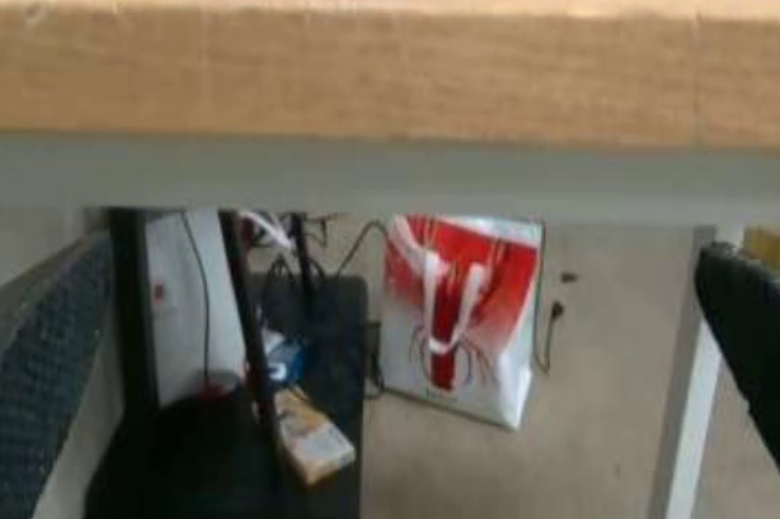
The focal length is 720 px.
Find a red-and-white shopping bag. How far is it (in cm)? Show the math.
Location: (458, 273)
Edge pixels: (382, 314), (532, 325)
Apparent span = √((532 − 382)² + (325 − 314)²) = 150 px
Physical span ≈ 28.3 cm
Distance from the camera = focal length × physical span ÷ apparent span = 720 × 28.3 ÷ 150 = 135.8 cm
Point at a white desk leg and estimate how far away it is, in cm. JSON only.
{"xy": [683, 449], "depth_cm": 77.7}
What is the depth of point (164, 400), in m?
1.15
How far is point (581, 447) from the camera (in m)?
1.30
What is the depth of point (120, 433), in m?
1.18
